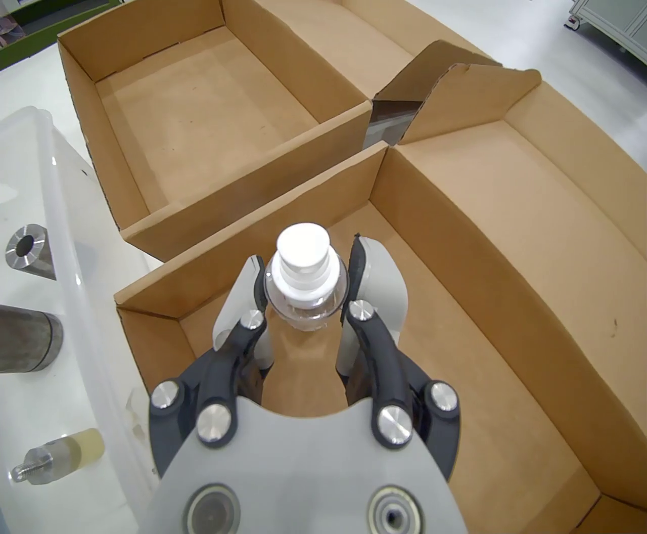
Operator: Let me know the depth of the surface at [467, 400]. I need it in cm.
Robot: 17.4
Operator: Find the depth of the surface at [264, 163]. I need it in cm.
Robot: 17.2
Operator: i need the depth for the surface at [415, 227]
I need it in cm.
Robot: 19.6
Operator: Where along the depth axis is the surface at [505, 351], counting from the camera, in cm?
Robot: 17.7
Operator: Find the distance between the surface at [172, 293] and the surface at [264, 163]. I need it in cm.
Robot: 11.0
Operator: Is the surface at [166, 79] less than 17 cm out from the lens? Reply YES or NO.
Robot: NO.
